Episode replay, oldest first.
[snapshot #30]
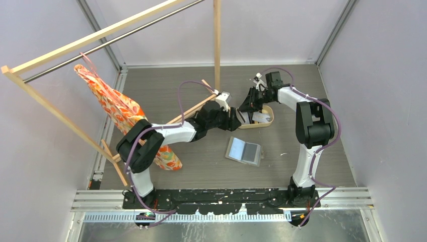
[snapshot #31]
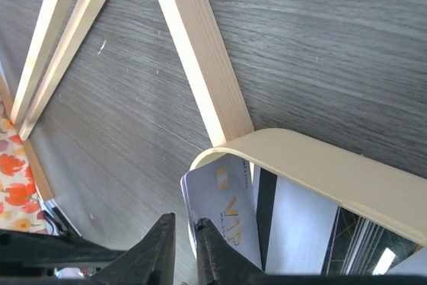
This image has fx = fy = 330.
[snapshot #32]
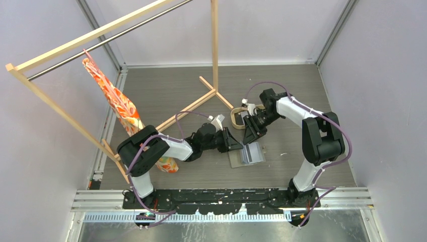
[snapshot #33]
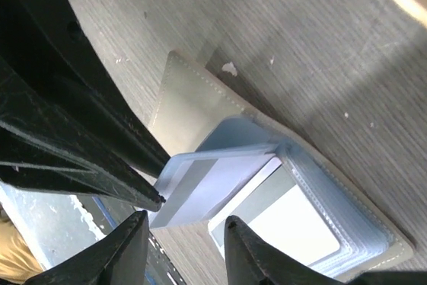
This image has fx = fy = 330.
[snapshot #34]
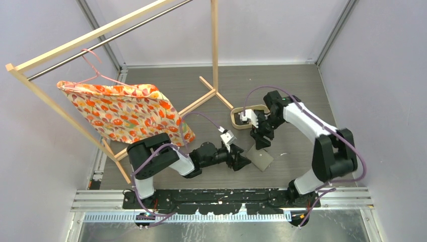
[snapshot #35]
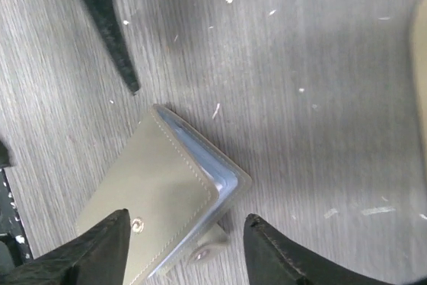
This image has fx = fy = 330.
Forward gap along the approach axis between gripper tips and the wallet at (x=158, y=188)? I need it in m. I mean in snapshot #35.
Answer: 0.031
